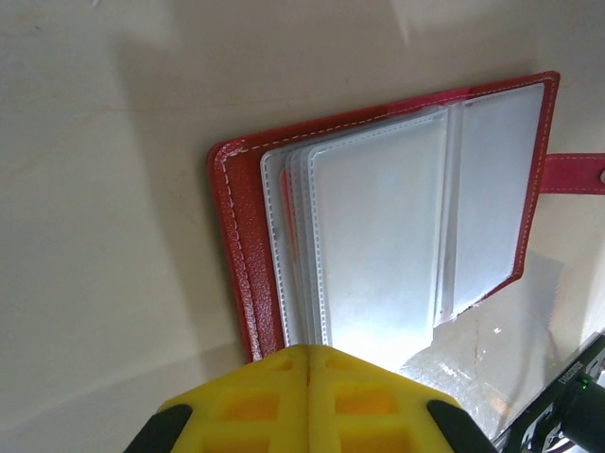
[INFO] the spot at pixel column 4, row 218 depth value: 6.8 cm
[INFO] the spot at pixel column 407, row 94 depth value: 11.9 cm
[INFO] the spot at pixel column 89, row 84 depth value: 6.9 cm
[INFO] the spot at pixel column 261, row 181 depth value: 9.3 cm
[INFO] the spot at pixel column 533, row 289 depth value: 24.3 cm
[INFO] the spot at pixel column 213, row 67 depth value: 8.2 cm
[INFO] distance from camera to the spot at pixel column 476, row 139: 13.7 cm
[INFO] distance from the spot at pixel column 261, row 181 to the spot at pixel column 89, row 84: 4.1 cm
